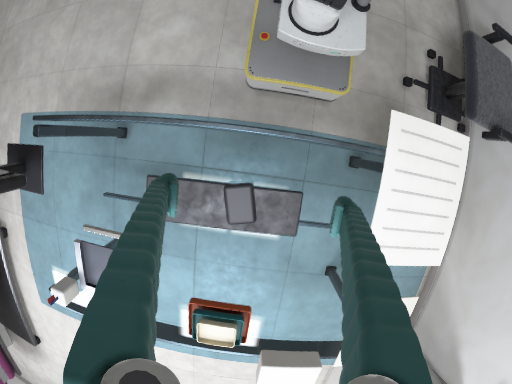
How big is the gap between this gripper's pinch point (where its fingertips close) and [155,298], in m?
0.211

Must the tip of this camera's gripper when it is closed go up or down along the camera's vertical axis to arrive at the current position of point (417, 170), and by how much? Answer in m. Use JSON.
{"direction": "up", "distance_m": 0.080}

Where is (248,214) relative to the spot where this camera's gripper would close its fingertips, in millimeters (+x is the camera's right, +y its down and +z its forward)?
(-19, 45, 338)

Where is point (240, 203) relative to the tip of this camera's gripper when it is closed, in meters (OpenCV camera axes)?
(-0.039, 0.016, 0.333)

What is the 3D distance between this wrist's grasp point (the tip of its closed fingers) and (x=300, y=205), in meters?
0.379

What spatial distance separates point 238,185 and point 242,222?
99 millimetres

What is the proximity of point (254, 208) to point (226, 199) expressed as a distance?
0.076 m

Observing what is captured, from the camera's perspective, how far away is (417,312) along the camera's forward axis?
61.52 inches

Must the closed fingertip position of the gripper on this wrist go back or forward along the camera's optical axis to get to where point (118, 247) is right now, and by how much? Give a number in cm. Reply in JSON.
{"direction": "back", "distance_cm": 19.8}

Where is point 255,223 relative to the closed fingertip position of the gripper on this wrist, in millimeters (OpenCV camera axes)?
(-1, 72, 368)

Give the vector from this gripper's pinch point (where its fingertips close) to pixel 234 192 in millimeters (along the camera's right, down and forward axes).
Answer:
(-54, -12, 327)

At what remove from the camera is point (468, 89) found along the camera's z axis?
820 mm

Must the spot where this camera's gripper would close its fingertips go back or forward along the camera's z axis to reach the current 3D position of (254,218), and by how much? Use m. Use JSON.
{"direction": "forward", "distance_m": 0.342}

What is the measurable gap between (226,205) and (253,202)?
0.071m

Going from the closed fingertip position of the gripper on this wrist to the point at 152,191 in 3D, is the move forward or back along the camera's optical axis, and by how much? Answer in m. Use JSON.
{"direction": "back", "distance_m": 0.082}

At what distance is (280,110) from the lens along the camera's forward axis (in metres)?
1.351

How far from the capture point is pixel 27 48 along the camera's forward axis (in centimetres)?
120.9

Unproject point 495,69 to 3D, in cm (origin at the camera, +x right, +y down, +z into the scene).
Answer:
(127.2, -65.0, 75.0)

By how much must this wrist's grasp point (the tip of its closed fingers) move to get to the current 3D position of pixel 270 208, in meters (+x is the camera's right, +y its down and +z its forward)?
(0.039, 0.031, 0.360)

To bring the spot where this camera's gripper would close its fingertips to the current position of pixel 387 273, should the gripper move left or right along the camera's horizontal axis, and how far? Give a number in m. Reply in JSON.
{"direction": "right", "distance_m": 0.070}
